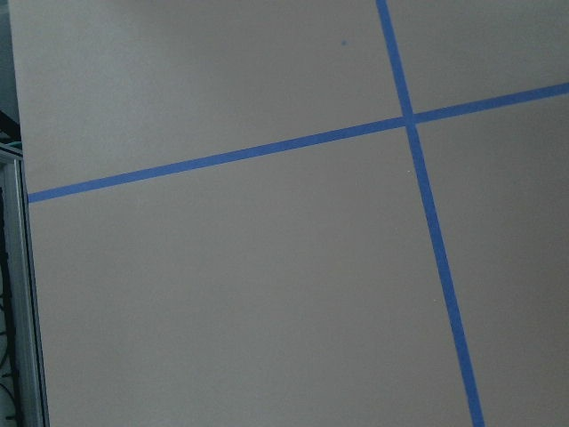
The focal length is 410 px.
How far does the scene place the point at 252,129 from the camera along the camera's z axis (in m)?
0.410

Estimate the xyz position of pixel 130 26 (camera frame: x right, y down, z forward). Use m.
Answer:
(-0.164, -0.201, 0.438)

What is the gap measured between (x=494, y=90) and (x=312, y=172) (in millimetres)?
186

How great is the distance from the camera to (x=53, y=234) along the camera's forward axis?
42.2 centimetres

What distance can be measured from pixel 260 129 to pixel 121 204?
0.523ft

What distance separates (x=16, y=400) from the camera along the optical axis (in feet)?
3.789

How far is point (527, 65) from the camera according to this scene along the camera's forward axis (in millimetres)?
383

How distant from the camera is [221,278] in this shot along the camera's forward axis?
39.8cm

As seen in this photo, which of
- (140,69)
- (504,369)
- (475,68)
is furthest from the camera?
(140,69)

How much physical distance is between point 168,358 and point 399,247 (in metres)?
0.243

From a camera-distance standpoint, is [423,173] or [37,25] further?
[37,25]

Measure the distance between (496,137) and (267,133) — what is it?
21.5 cm

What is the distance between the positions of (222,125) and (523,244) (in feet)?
0.991

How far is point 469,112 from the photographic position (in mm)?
386

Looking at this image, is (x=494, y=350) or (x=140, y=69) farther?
(x=140, y=69)

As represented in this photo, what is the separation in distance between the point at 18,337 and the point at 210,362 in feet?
3.530

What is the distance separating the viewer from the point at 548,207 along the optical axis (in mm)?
369

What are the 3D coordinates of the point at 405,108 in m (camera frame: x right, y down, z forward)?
(0.116, -0.101, 0.393)

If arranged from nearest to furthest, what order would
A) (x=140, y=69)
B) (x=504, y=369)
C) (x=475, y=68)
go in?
(x=504, y=369), (x=475, y=68), (x=140, y=69)

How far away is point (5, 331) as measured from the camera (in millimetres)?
1175

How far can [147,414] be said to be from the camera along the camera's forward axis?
39.3 centimetres

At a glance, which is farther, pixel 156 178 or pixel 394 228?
pixel 156 178

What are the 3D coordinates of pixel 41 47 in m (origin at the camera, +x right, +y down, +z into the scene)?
(-0.264, -0.182, 0.447)
